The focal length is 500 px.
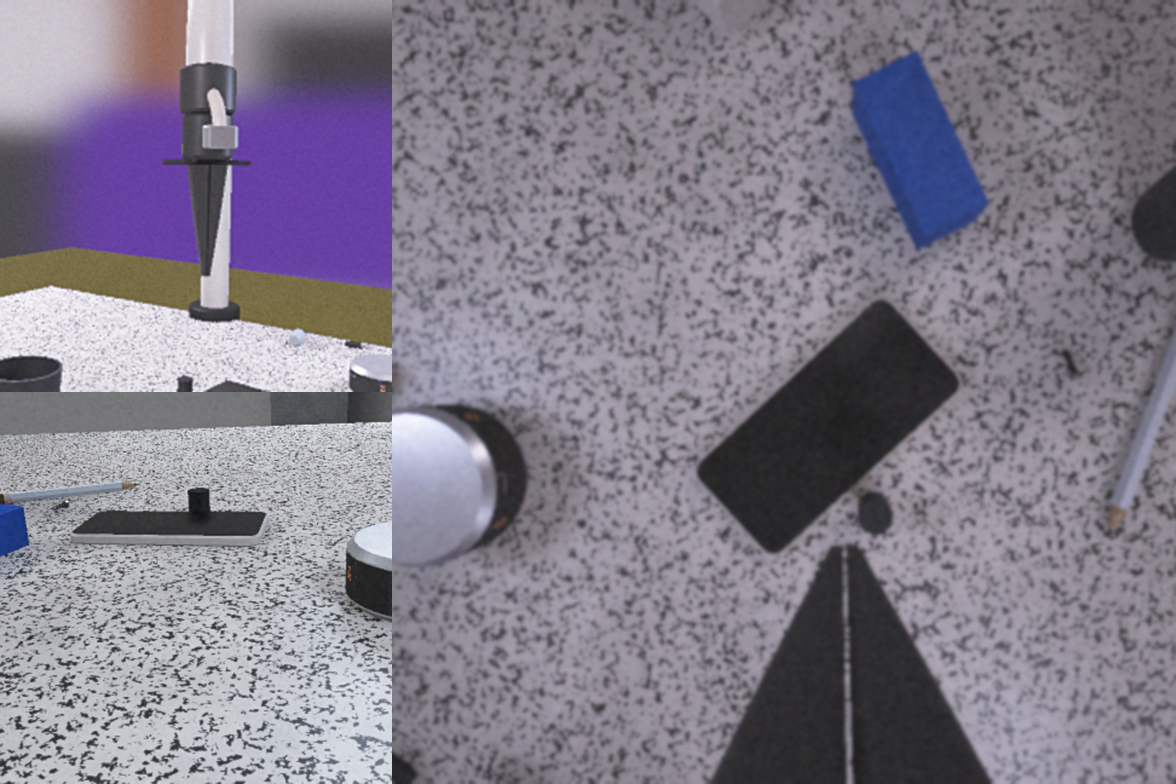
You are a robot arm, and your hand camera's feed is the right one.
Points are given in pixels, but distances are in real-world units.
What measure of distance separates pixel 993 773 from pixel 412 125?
502 millimetres

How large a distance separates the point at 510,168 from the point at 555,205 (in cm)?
3.4

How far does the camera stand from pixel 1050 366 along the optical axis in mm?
268

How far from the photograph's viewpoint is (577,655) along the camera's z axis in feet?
1.00

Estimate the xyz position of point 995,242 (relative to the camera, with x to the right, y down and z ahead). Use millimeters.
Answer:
(120, -85, 270)

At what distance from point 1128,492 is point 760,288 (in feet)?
0.77

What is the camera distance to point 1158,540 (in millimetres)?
263

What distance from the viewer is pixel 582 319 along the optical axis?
299 mm

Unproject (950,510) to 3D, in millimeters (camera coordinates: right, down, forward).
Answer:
(96, 67, 276)

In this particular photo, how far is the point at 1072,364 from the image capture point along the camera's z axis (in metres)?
0.26

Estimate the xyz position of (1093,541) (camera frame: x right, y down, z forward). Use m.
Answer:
(0.177, 0.086, 0.267)

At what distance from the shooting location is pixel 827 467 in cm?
27.6

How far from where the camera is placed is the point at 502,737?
0.31 m

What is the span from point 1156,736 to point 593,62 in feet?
1.65

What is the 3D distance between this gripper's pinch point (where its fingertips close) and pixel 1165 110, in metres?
0.31

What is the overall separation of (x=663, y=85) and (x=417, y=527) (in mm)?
273

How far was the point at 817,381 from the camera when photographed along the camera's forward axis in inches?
10.85

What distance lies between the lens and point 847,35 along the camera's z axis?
27.7 cm

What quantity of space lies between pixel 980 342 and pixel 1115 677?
0.21 m
